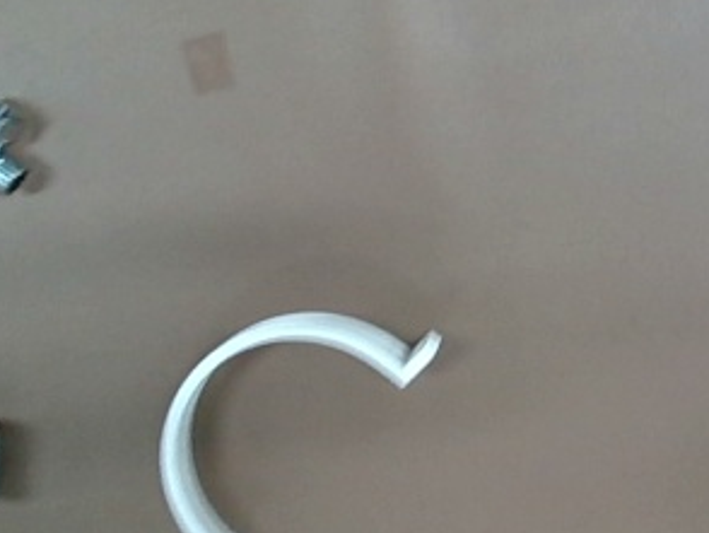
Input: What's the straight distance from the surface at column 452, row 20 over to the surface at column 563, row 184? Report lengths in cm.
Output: 10.5 cm
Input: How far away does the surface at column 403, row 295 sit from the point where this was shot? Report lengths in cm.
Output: 52.3 cm
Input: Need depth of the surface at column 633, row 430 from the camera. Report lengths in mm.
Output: 518 mm
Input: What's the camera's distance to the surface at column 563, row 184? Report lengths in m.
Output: 0.499 m
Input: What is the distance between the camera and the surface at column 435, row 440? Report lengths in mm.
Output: 536 mm
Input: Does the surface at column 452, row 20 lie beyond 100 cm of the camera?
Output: no
